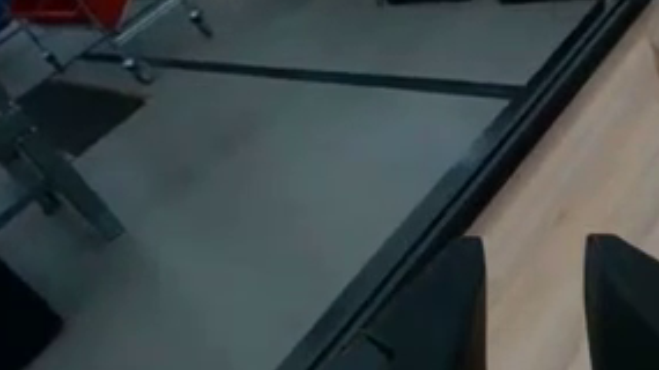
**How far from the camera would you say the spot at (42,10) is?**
3.73m

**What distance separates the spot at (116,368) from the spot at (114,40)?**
2.52m

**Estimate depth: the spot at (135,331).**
2.27m

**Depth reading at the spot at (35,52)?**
4.95m

